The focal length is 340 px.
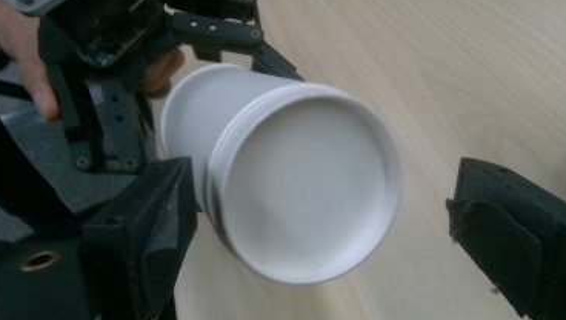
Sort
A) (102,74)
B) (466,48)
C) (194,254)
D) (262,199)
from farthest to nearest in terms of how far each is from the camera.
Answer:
(466,48), (194,254), (102,74), (262,199)

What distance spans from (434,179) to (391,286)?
0.083 meters

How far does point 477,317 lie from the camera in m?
0.187

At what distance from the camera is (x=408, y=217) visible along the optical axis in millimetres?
223

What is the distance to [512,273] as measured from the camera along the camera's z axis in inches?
2.87

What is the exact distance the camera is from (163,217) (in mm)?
76

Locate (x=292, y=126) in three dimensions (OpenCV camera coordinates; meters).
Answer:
(0.003, -0.009, 0.087)

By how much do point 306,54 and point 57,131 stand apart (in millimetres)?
1192

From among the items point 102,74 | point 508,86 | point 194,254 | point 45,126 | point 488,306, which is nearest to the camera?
point 102,74

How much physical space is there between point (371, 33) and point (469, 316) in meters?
0.260

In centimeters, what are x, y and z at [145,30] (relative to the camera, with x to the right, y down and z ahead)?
(-6.8, -6.5, 16.5)

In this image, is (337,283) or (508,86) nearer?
(337,283)

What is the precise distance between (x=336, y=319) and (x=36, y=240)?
1.401 ft

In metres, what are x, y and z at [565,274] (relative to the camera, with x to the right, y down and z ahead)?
(0.054, 0.022, 0.062)

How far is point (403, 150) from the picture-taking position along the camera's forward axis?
25.2 centimetres

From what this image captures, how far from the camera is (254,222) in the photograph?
0.355 ft

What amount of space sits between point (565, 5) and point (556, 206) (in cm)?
37.6

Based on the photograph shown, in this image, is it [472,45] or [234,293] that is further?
[472,45]

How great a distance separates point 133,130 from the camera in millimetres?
165

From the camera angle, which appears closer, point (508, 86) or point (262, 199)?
point (262, 199)

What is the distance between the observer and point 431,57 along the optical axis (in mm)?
302

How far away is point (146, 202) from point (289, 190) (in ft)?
0.166

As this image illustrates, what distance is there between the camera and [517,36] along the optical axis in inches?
11.94
